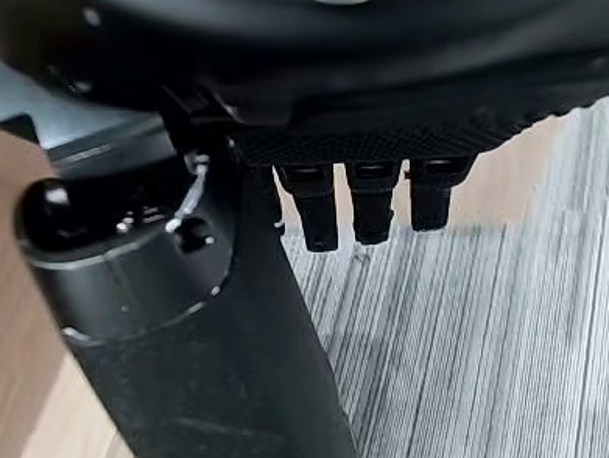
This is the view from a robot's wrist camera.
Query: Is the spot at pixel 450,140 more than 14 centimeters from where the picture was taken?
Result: Nope.
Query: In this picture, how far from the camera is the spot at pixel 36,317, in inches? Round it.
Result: Approx. 24 inches.
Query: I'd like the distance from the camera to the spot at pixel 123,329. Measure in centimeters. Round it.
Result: Approx. 7 centimeters.
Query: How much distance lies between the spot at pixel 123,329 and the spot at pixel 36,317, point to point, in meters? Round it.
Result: Approx. 0.62 meters.
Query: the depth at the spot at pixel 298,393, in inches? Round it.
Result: Approx. 3 inches.
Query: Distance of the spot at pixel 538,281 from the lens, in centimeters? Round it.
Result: Approx. 63 centimeters.
